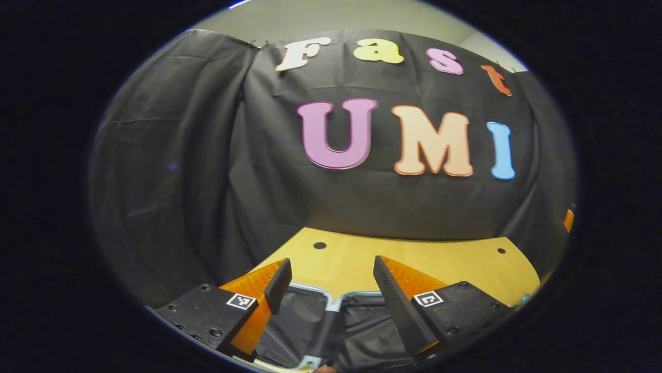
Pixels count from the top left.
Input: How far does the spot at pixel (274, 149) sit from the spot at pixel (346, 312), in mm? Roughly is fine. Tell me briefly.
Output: 754 mm or so.
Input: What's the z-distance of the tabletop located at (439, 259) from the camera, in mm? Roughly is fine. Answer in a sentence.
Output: It's roughly 464 mm from the lens.
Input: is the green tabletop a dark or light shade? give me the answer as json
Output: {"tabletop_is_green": false, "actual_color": "light yellowish tan", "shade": "light"}
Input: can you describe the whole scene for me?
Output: black cloth hangs across the background with big colorful letters on it reading "fast umi". below it is a light tan table surface, and in front are two black and orange gripper fingers with small black-and-white square markers. everything is seen through a round fisheye lens with black around the edges.
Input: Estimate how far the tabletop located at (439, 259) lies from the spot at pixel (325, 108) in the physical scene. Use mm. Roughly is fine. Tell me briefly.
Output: 800 mm or so.
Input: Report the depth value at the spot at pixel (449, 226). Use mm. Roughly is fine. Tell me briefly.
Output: Around 563 mm.
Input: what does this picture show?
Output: a fisheye view of a two-fingered gripper in front of a tan tabletop, with colorful letters spelling "fast umi" on a black cloth behind it.
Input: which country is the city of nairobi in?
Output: kenya
